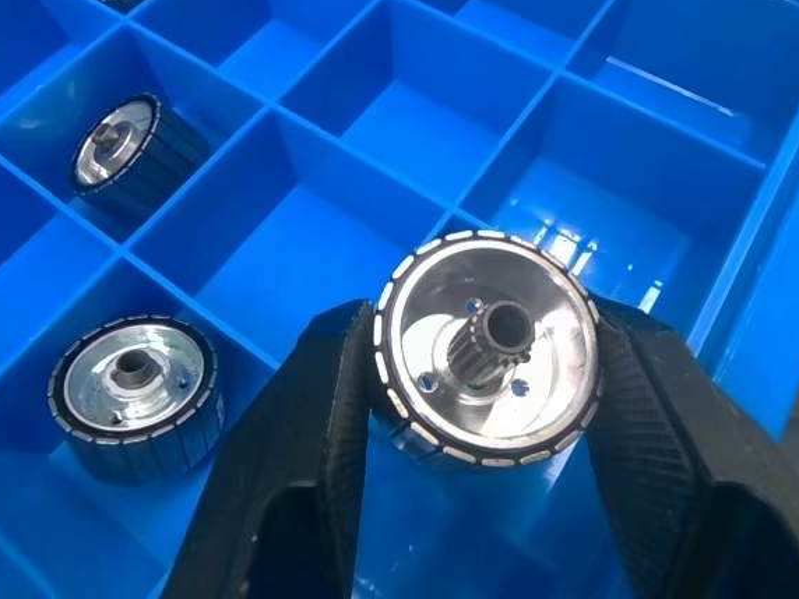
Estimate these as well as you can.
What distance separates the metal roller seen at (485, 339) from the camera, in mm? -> 83
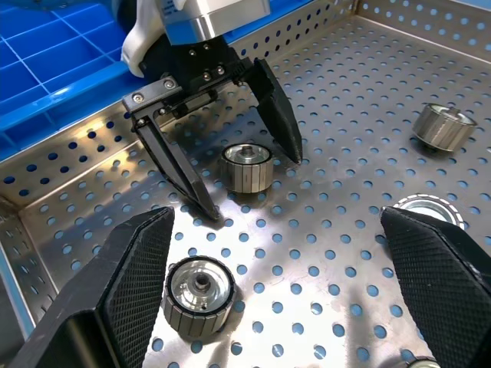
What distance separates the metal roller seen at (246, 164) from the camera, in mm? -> 191
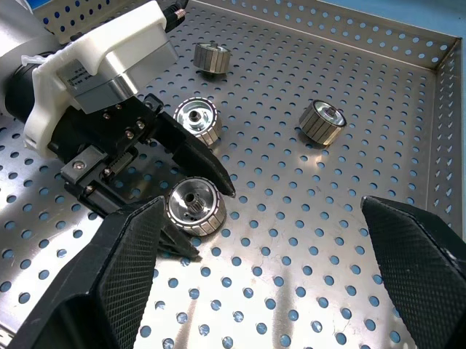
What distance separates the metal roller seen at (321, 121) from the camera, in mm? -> 237
